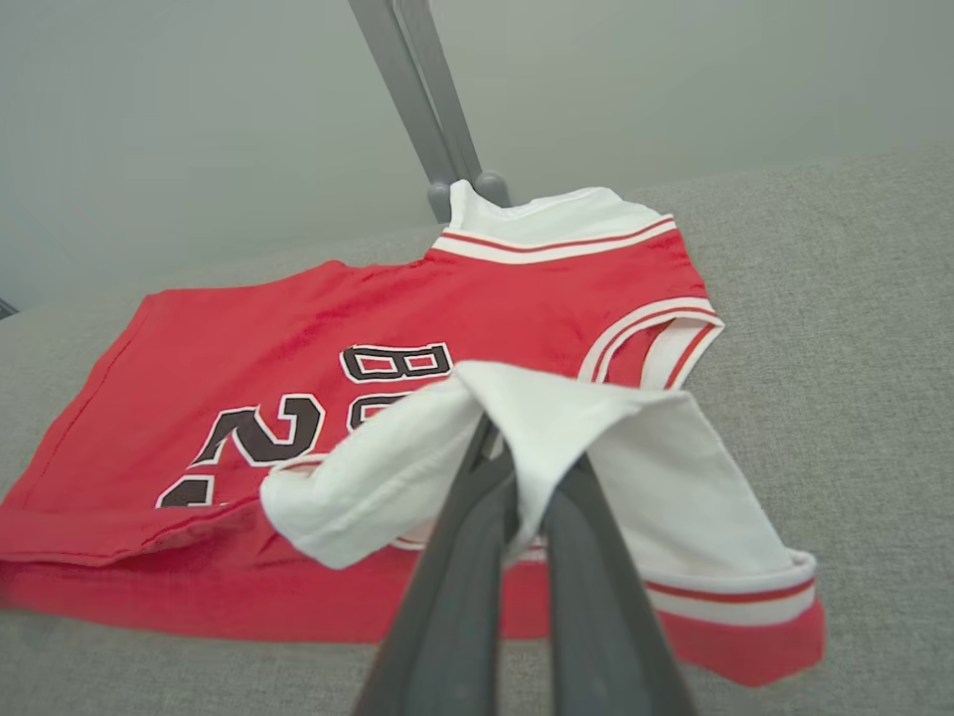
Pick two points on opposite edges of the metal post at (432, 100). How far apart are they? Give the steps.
True size ≈ 7.6 cm
Opposite edges: (398, 115), (457, 91)
Size in the image = √((457 - 398)² + (115 - 91)²) = 64 px
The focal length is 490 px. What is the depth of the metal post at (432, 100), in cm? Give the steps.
Distance = focal length × true size / size in the image = 490 × 7.6 / 64 = 58.2 cm
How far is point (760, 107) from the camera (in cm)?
53.2
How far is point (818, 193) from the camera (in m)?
0.304
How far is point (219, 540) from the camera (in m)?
0.228
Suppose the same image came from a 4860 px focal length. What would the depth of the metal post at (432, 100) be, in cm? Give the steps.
Distance = focal length × true size / size in the image = 4860 × 7.6 / 64 = 577.1 cm
